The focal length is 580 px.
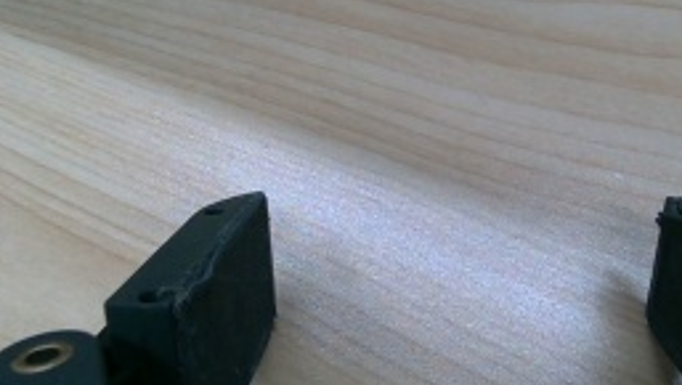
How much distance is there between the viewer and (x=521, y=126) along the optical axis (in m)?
0.123

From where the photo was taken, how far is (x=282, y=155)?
0.125 metres

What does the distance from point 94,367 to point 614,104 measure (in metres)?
0.112

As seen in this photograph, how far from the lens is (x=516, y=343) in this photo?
0.099 metres

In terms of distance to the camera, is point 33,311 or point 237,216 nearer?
point 237,216

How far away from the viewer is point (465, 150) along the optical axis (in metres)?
0.121

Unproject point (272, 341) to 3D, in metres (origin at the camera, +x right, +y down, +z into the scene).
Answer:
(-0.012, 0.027, 0.105)

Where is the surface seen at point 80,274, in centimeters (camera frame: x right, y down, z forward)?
(-4.9, 1.6, 11.6)

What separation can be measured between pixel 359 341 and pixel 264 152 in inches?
1.82

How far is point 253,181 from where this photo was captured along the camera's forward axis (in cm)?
12.3

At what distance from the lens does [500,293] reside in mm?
105

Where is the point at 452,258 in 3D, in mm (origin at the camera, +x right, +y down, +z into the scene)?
(22, 13, 109)

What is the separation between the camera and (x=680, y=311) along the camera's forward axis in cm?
7.7

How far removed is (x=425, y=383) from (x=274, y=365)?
0.088 feet

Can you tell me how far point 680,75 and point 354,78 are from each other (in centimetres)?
7.6

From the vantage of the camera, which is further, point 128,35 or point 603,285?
point 128,35

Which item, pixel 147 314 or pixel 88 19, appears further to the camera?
pixel 88 19

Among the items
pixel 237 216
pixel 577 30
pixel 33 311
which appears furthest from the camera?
pixel 577 30

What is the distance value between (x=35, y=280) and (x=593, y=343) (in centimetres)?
10.5

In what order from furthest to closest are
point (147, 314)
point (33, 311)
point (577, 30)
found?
1. point (577, 30)
2. point (33, 311)
3. point (147, 314)

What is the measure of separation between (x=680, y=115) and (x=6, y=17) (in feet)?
0.532

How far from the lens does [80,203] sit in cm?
12.5

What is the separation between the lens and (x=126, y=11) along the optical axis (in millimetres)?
151
